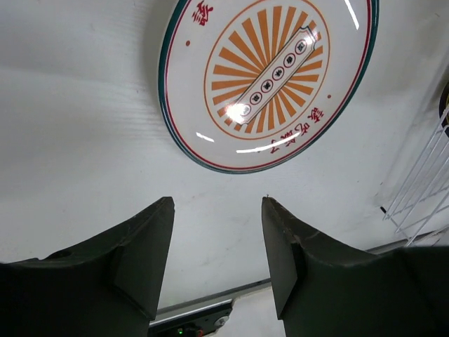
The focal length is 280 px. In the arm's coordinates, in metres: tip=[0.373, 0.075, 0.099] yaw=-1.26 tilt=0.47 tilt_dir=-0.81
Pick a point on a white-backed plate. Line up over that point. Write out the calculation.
White-backed plate: pixel (259, 75)
Going straight down, the gripper lands at: (178, 140)
Offset right in the image ≈ 0.070 m
Offset up in the image ≈ 0.033 m
Image right, in the arm's axes = (cos(yaw), sin(yaw)) = (cos(-1.26), sin(-1.26)) = (0.306, -0.952)
Image up, in the arm's axes = (-sin(yaw), cos(yaw)) = (0.952, 0.306)
Move = offset right × image right + offset up × image up = 0.070 × (0.306, -0.952) + 0.033 × (0.952, 0.306) = (0.053, -0.057) m
Target = tip + move = (0.373, 0.075) + (0.053, -0.057) = (0.426, 0.018) m
Length of the move = √(0.053² + (-0.057)²) = 0.078 m
Already lined up (within 0.02 m)? 0.078 ≥ 0.02, so no
